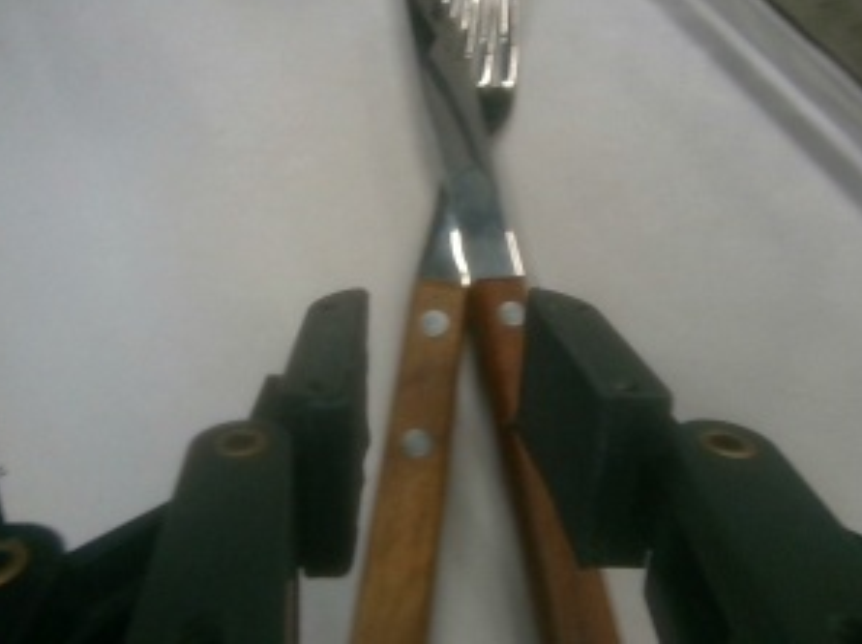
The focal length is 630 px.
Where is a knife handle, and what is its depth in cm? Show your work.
Pixel: (407, 509)
Edge pixels: (384, 460), (444, 470)
Span in pixels = √((444 − 384)² + (470 − 460)²) = 61 px
Actual span ≈ 1.3 cm
Depth = focal length × actual span / span in pixels = 630 × 1.3 / 61 = 13.4 cm
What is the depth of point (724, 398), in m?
0.14
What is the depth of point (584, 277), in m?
0.16
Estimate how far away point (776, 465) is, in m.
0.07
